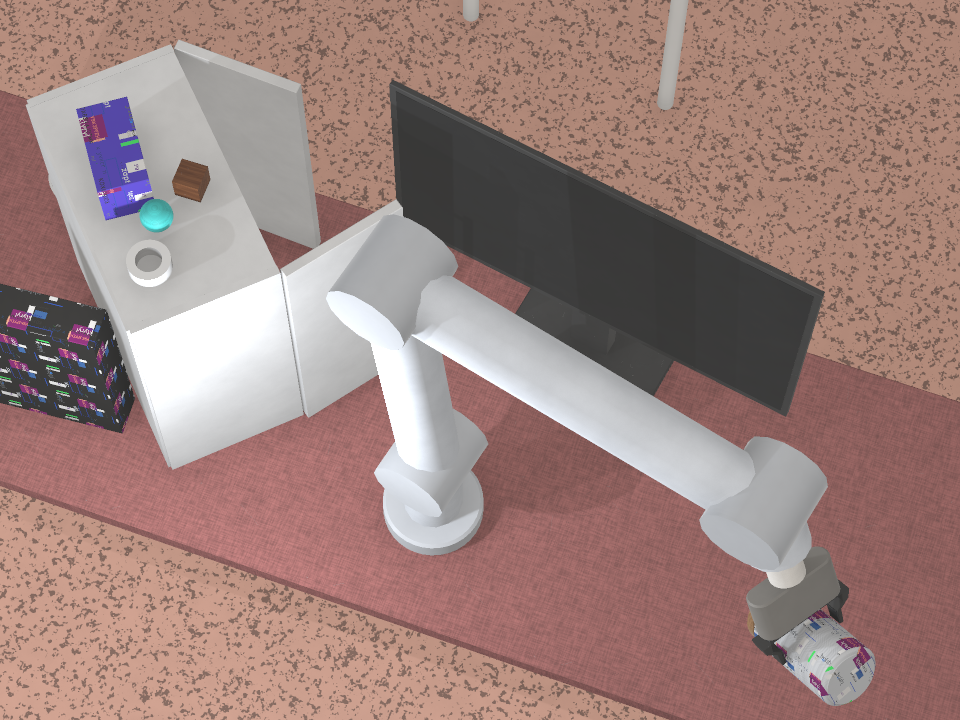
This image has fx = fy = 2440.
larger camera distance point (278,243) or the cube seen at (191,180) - Point (278,243).
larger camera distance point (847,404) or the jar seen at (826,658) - Point (847,404).
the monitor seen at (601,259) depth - 3.0 m.
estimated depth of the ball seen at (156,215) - 2.9 m.
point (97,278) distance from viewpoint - 3.0 m.
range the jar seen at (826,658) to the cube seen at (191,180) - 0.9 m.
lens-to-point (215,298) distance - 2.9 m.
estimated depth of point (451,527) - 3.2 m.
